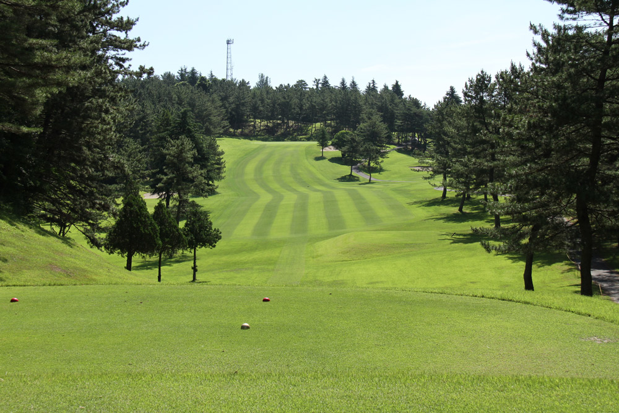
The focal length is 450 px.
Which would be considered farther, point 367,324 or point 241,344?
point 367,324

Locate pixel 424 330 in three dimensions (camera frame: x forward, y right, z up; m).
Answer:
(9.02, 2.32, -2.51)

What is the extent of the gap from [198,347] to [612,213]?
1884cm

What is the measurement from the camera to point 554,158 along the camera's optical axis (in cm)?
1914

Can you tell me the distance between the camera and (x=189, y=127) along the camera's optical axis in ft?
203

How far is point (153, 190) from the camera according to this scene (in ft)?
196

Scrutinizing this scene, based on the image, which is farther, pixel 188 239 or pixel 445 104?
pixel 445 104

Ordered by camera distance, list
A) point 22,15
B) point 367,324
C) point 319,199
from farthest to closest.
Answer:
point 319,199 > point 22,15 > point 367,324

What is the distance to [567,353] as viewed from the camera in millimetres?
7711

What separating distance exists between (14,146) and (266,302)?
18.3 metres

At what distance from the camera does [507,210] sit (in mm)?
21109

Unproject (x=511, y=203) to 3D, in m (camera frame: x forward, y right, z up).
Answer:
(21.02, 9.51, 0.15)

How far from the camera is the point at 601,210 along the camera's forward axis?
19438mm

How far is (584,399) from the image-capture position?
5852 mm

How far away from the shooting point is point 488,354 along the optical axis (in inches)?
301

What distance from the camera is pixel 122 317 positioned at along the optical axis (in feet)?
32.3

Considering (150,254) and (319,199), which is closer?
(150,254)

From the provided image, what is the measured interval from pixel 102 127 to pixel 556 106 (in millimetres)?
23528

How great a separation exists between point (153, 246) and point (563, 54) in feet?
82.7

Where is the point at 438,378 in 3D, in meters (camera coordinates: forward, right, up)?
(6.48, 1.87, -2.49)

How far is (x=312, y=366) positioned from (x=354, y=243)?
3388cm

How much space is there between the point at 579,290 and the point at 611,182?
6410mm

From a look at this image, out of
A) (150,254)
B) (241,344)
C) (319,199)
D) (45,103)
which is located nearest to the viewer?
(241,344)
